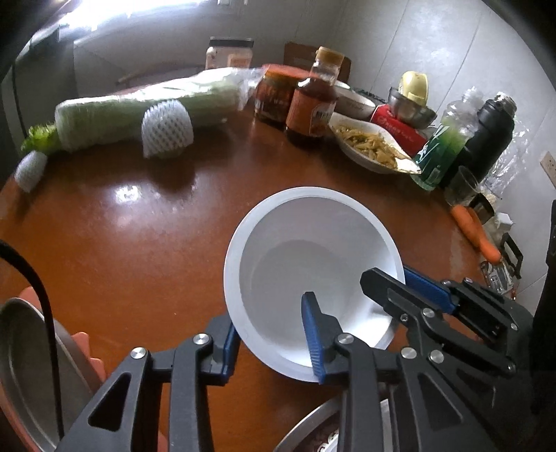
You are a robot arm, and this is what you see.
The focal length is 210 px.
| Euclidean distance the plastic-wrapped green cabbage @ (139, 111) to the amber sauce bottle @ (313, 104) | 22.0 centimetres |
| the amber sauce bottle @ (313, 104) camera distance | 23.4 centimetres |
| farther of the point at (404, 280) and the point at (218, 226) | The point at (218, 226) |
